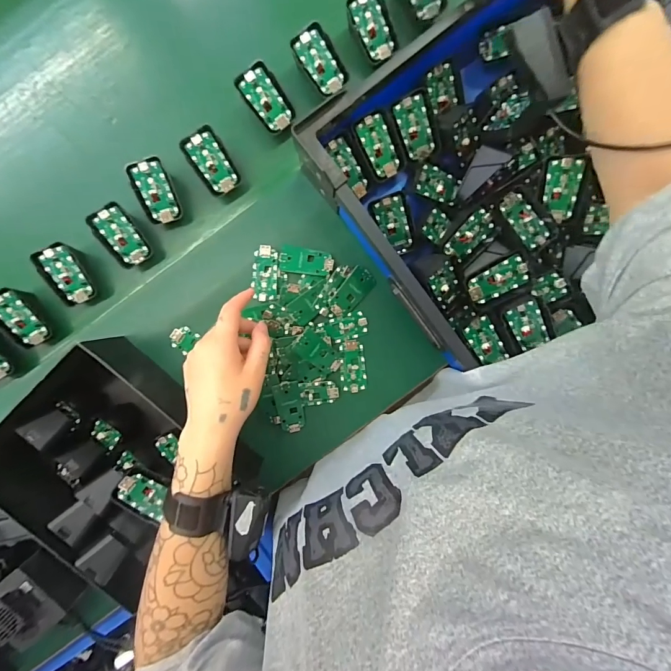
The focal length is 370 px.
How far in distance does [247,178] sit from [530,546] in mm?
447

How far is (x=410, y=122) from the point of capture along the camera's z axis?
41.0cm

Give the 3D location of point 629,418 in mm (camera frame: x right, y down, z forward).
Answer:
(173, 49, 219)

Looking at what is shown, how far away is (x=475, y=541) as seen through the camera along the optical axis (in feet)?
0.71

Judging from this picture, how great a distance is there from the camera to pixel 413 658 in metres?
0.18

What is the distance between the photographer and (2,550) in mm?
436

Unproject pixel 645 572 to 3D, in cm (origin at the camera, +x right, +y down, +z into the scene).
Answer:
(13.7, 10.4, 16.4)

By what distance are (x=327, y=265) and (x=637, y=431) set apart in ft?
1.06

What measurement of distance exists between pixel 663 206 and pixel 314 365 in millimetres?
340

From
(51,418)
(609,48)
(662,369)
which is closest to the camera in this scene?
(662,369)

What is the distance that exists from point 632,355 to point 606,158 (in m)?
0.18

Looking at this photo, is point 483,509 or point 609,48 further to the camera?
point 609,48

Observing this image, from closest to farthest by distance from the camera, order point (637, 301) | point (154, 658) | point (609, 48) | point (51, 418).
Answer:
point (637, 301) → point (609, 48) → point (154, 658) → point (51, 418)

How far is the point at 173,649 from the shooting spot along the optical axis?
322 millimetres

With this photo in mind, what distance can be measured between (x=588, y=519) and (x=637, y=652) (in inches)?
2.05

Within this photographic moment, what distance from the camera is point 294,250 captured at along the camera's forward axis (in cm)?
44.4

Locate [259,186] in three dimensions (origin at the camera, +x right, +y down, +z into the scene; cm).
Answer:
(-9.2, -18.1, 45.3)

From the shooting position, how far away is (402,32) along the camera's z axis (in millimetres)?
425

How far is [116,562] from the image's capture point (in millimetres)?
393

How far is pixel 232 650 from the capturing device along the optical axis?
1.041ft

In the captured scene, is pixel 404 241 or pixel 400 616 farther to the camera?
pixel 404 241

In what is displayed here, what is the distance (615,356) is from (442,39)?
0.34 metres

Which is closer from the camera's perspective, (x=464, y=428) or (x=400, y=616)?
(x=400, y=616)
